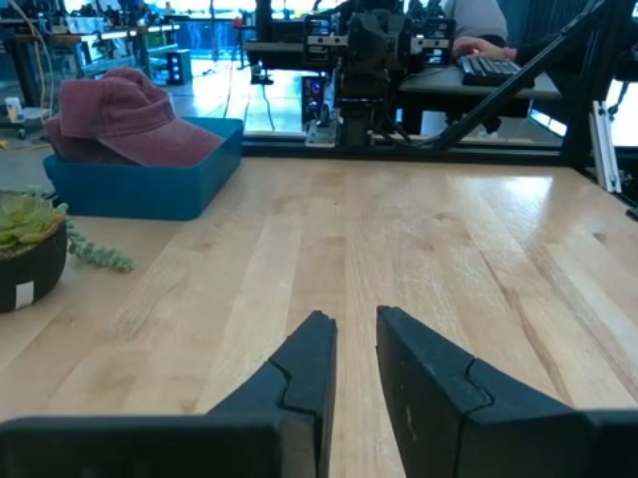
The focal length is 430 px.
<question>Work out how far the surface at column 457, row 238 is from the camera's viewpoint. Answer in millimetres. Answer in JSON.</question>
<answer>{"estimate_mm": 480}</answer>
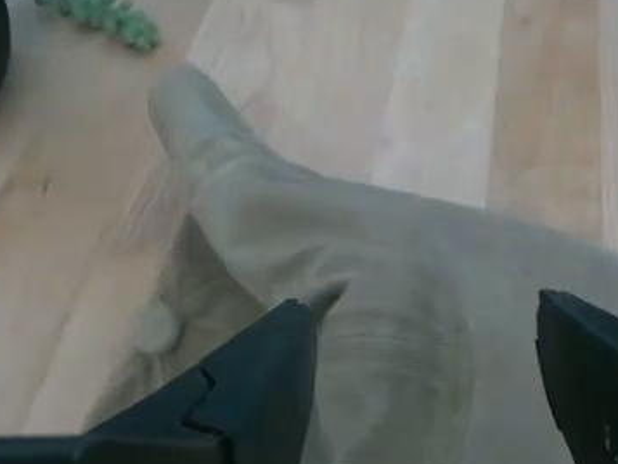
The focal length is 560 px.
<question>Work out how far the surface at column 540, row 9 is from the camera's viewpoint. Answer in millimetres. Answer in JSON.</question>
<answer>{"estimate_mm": 265}</answer>
